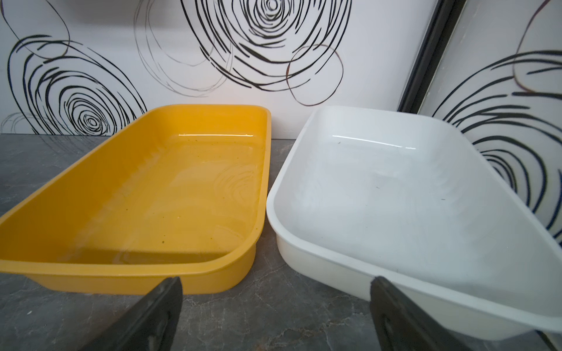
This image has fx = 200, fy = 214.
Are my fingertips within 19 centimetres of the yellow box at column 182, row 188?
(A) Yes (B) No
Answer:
B
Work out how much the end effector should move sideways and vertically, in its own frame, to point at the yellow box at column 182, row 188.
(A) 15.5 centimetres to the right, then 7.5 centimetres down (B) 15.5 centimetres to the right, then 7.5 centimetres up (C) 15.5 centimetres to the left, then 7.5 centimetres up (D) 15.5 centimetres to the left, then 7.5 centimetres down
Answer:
D
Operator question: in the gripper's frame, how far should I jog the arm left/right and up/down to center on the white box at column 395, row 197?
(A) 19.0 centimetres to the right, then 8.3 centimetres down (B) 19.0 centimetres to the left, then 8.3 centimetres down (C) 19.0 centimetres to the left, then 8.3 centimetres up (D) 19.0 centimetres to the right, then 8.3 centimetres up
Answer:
A
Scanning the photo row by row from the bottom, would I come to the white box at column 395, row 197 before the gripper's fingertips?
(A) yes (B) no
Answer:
B
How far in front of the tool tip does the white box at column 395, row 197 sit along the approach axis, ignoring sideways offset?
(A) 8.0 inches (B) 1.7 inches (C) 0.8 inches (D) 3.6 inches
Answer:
A
